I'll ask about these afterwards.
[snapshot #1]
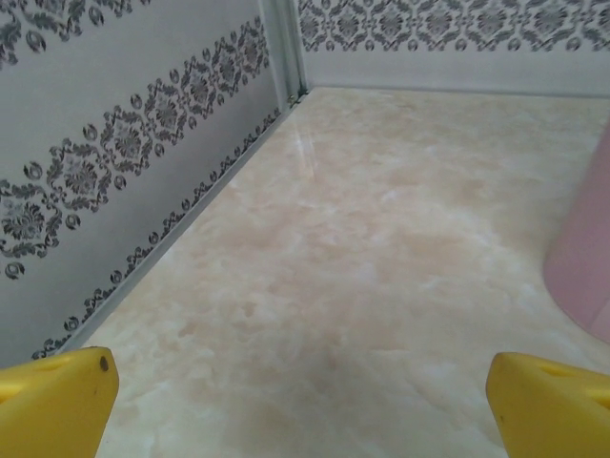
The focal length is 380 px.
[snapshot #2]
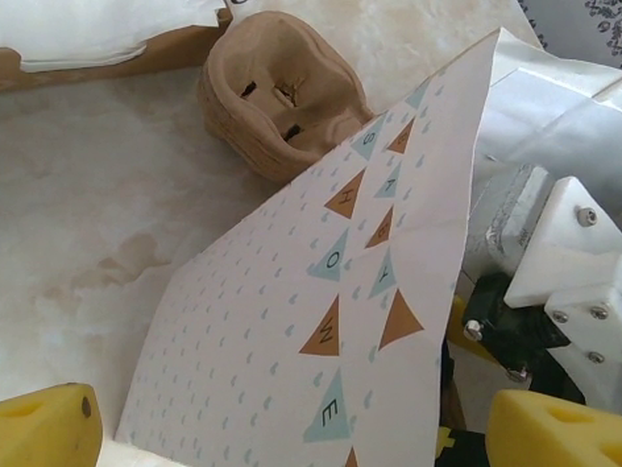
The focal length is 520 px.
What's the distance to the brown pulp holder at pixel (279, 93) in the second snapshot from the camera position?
Looks like 388 mm.
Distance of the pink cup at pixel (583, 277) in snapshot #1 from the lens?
Looks like 218 mm.
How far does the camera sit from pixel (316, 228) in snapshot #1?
Estimated at 337 mm.
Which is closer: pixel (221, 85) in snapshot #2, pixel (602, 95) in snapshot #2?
pixel (602, 95) in snapshot #2
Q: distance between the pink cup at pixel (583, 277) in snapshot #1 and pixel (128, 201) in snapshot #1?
About 385 mm apart.
